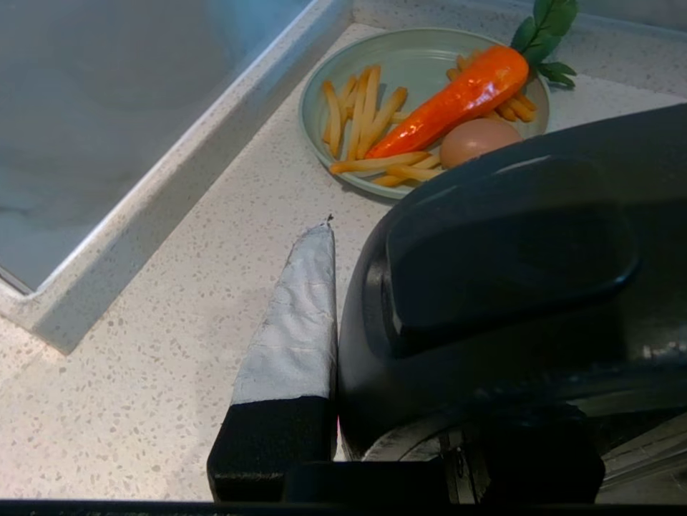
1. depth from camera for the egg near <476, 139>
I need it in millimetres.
In this image, the depth of the egg near <476, 139> is roughly 337 millimeters.
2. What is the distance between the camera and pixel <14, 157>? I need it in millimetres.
The distance from the camera to pixel <14, 157> comes out to 247 millimeters.
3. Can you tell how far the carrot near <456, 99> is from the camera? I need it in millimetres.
The carrot near <456, 99> sits 361 millimeters from the camera.
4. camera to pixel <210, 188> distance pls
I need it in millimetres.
Pixel <210, 188> appears at a camera distance of 382 millimeters.
